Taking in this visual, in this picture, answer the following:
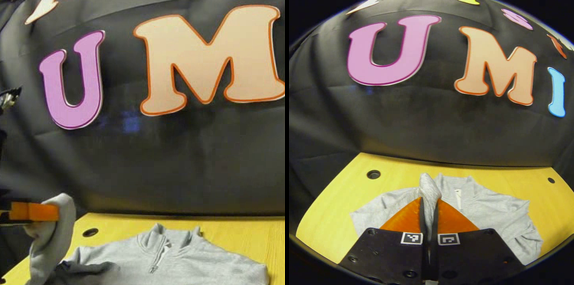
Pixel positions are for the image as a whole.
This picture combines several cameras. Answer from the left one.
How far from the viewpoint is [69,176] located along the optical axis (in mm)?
859

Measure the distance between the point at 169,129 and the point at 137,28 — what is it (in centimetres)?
35.3

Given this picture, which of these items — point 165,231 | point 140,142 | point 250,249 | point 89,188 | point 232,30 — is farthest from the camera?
point 89,188

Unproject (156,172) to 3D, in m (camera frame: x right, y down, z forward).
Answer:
(0.041, 0.096, 0.700)

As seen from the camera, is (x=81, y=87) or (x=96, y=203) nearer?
(x=81, y=87)

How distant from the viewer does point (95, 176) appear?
0.813m

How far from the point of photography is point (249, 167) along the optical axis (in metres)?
0.565

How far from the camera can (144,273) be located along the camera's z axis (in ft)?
1.474

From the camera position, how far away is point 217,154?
603 mm

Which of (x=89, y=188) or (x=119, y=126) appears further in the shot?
(x=89, y=188)

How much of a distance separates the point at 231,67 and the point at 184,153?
275 millimetres

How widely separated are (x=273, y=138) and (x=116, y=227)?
0.551 meters

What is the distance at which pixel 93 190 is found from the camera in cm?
83.3

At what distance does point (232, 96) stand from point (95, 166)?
48.2 cm

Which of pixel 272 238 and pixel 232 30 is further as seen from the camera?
pixel 232 30

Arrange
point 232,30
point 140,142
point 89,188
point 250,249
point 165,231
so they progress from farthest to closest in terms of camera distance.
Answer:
point 89,188, point 140,142, point 165,231, point 232,30, point 250,249

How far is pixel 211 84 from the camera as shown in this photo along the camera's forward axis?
57.9cm

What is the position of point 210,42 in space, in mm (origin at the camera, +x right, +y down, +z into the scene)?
(134, -288, 565)

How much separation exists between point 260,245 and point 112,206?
52.2 centimetres

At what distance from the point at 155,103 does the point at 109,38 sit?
0.964 ft

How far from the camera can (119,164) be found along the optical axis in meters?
0.757

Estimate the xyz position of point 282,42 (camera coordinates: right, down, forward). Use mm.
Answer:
(294, -298, 493)

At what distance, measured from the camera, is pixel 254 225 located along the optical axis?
0.541 meters
